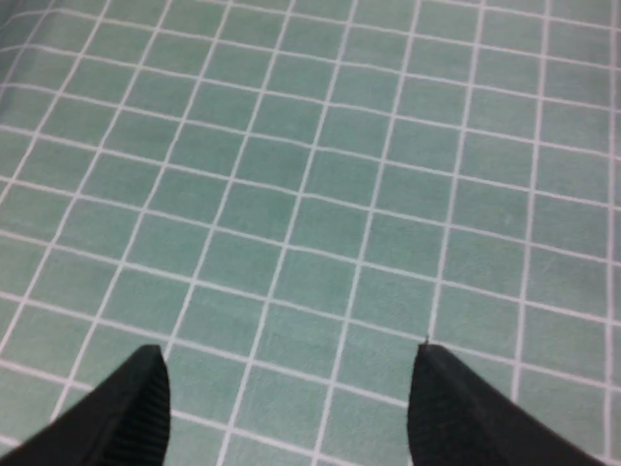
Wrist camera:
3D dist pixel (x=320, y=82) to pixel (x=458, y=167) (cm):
11.8
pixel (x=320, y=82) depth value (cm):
43.0
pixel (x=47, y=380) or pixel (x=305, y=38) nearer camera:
pixel (x=47, y=380)
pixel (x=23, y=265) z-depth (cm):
36.2
